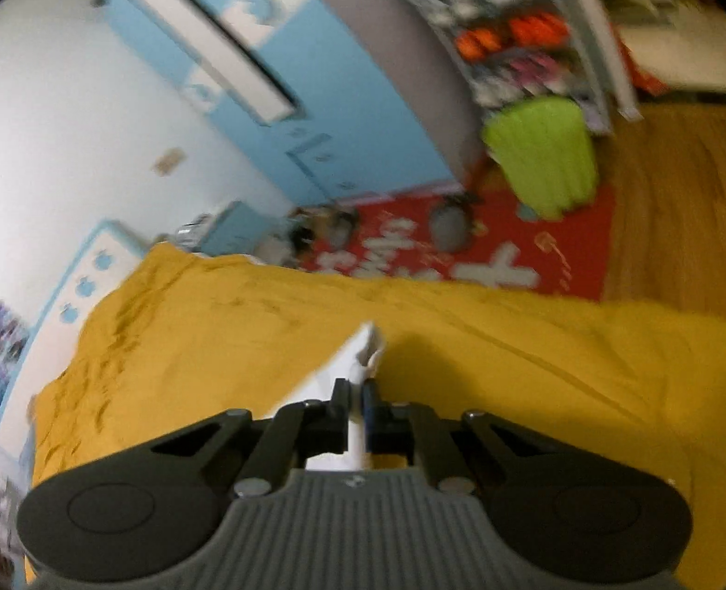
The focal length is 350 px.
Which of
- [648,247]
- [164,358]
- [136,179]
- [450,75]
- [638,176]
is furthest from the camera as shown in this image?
[136,179]

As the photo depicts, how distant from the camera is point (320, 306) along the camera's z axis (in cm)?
39.3

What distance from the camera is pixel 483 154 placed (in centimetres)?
138.1

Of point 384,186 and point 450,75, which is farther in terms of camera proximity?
point 384,186

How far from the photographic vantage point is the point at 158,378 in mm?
559

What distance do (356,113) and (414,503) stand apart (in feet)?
4.589

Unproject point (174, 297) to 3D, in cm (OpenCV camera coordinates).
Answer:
(-55.8, 0.5, 91.9)

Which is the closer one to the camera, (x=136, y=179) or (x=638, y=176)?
(x=638, y=176)

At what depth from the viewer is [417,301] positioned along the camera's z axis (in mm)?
306

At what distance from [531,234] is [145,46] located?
200.7cm

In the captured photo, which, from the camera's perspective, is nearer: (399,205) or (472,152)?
(472,152)

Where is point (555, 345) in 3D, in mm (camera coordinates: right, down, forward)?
(131, 33, 207)

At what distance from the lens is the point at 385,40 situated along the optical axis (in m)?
0.973

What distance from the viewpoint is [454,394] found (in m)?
0.219

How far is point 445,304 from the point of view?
0.290m

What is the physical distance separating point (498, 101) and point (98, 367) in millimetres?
1823

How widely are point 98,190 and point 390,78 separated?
1.519 metres

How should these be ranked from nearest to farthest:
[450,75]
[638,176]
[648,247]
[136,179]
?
[648,247] < [638,176] < [450,75] < [136,179]

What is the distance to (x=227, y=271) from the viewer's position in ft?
2.484

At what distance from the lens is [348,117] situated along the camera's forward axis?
1268 millimetres

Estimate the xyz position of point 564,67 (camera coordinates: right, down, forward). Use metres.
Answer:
(0.720, -0.814, 0.873)

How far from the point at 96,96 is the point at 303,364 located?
6.488 ft

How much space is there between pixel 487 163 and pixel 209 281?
1247mm
